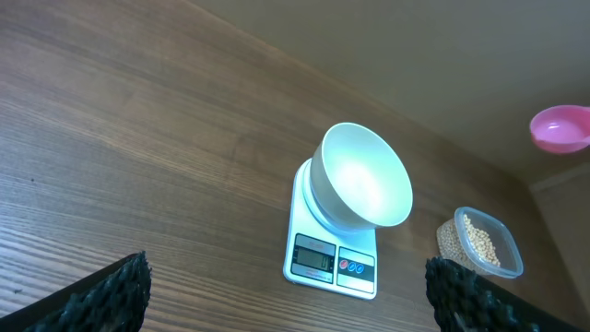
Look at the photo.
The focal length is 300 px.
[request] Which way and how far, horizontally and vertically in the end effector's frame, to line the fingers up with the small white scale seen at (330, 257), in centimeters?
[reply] You'd move 5 centimeters right and 23 centimeters down.
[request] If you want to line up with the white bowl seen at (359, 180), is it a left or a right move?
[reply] Right.
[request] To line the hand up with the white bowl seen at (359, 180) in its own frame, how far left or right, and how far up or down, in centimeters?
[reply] Move 11 centimeters right and 17 centimeters down.
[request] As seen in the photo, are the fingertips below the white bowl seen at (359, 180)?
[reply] Yes.
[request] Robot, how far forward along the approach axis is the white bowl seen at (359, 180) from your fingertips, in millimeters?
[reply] Something like 370 millimeters.
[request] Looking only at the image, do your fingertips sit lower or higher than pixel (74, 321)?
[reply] The fingertips are higher in the image.
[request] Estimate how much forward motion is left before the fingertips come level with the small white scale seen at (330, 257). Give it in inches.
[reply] 10 inches from the fingertips.
